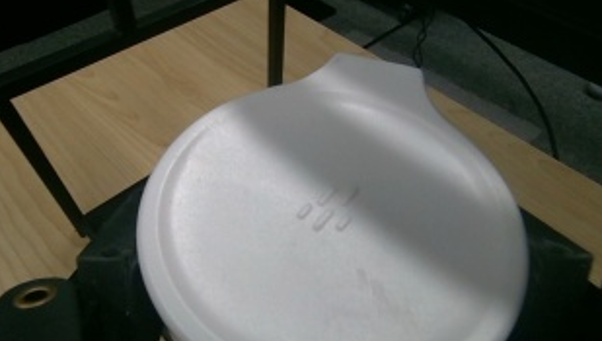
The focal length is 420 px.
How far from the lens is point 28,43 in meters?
1.287

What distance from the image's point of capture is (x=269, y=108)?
0.071 m

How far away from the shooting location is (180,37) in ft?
1.550

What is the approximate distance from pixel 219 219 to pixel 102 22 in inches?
61.26

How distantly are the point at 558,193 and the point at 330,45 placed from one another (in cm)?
26.7

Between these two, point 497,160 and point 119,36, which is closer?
point 119,36

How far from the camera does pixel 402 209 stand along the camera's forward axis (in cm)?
6.2

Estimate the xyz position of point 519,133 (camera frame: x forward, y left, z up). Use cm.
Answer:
(133.7, -65.9, 11.2)

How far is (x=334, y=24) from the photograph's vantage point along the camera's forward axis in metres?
1.656

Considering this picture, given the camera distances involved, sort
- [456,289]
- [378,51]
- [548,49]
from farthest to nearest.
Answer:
1. [378,51]
2. [548,49]
3. [456,289]

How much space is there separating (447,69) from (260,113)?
1577 mm

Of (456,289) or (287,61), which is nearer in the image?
(456,289)

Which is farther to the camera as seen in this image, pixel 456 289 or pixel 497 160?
pixel 497 160

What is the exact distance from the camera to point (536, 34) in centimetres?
19.4

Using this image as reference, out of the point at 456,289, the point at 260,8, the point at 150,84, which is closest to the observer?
the point at 456,289

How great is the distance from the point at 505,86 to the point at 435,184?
5.202 feet

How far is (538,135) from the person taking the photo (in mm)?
1334

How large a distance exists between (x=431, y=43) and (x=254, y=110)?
1680mm

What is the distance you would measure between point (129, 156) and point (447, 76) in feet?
4.413

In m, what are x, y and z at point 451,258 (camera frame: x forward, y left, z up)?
(0.059, -0.020, -0.012)

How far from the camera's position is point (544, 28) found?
0.190 metres

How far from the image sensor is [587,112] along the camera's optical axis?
4.646 ft

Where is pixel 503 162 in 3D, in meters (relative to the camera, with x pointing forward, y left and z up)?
(0.386, -0.177, 0.007)
